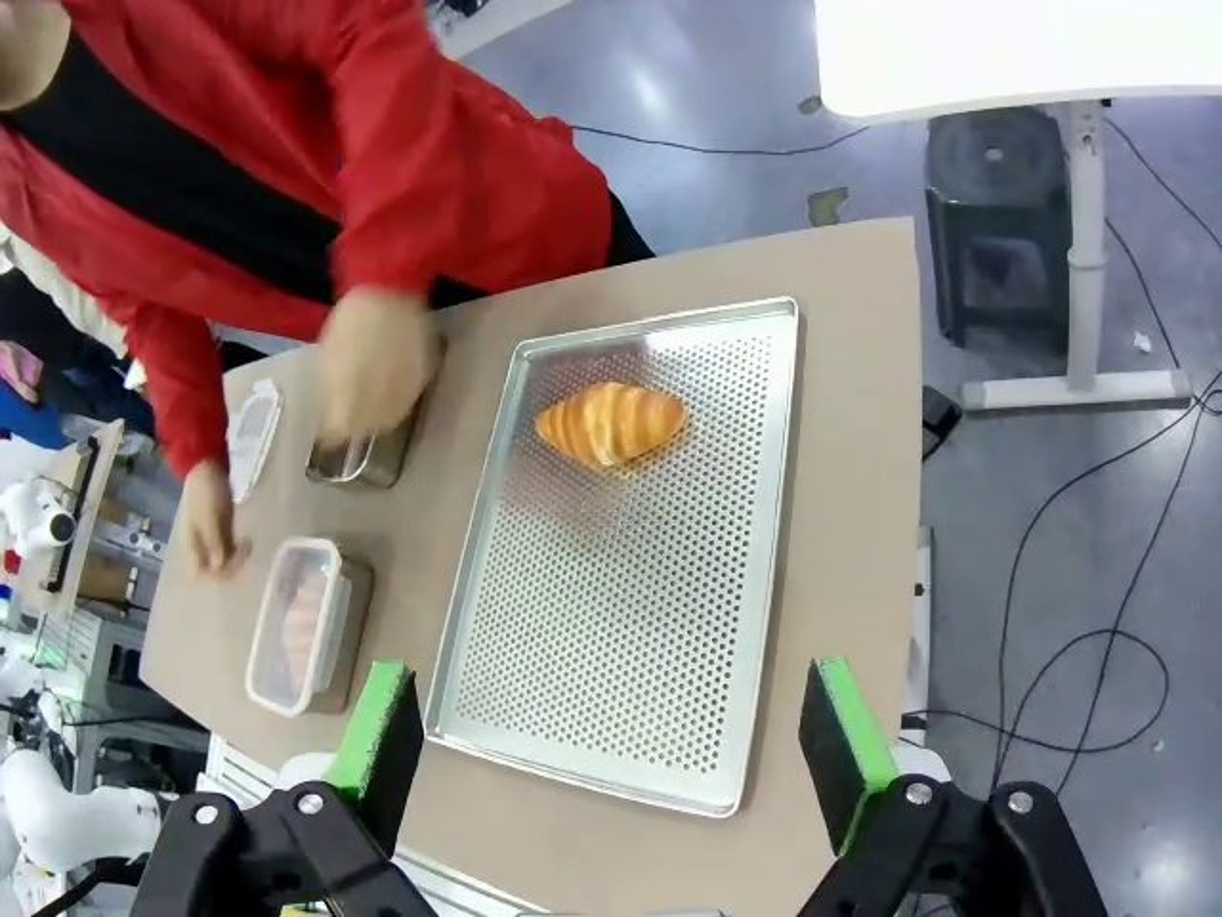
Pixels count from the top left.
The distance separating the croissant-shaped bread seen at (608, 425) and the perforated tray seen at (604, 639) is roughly 0.172 meters.
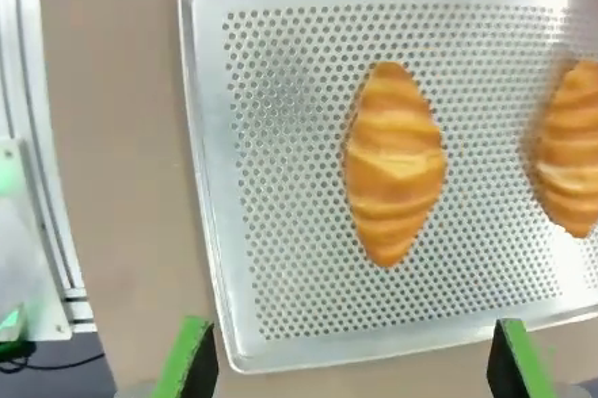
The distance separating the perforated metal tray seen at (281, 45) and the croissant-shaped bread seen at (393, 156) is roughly 0.110 meters.
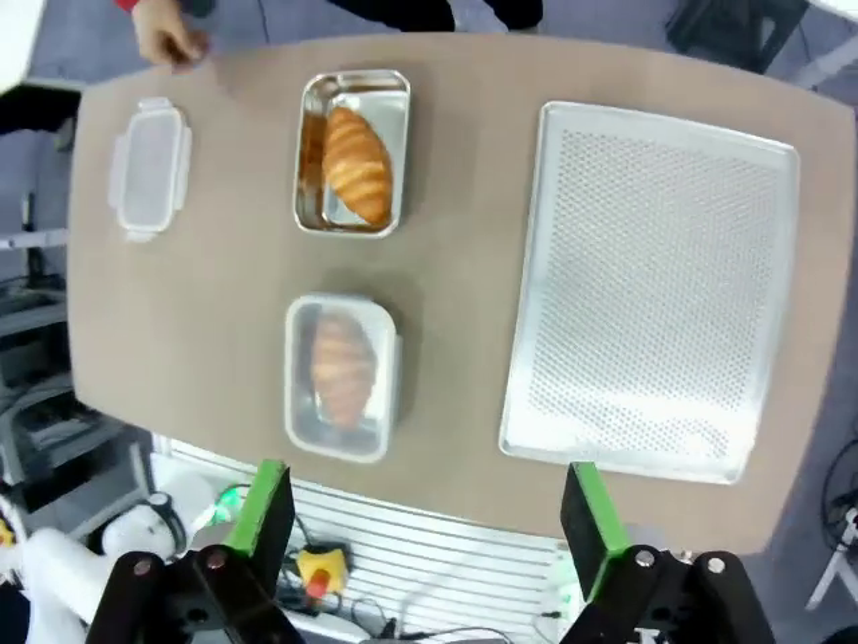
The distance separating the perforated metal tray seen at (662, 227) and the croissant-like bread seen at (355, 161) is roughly 0.342 meters.
